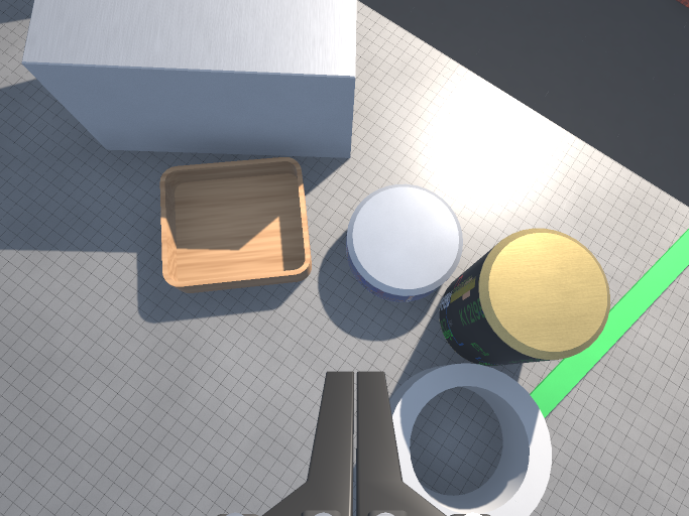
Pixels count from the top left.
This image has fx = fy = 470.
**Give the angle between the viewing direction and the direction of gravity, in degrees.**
15 deg.

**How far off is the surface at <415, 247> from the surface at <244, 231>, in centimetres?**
13.3 centimeters.

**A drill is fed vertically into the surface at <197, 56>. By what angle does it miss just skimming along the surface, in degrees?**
90 deg.

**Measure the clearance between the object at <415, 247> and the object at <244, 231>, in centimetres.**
2.7 centimeters.

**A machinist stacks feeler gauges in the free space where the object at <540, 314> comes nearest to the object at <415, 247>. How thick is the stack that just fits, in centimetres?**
0.5 centimeters.

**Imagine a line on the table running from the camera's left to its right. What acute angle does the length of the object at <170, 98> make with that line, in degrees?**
1 deg.

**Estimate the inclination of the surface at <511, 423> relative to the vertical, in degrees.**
0 deg.

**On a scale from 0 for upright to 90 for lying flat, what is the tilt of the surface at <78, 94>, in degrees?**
0 deg.

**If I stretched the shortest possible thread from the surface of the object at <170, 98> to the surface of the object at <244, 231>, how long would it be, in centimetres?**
1.3 centimeters.

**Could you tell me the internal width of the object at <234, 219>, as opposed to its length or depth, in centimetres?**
8.5 centimeters.

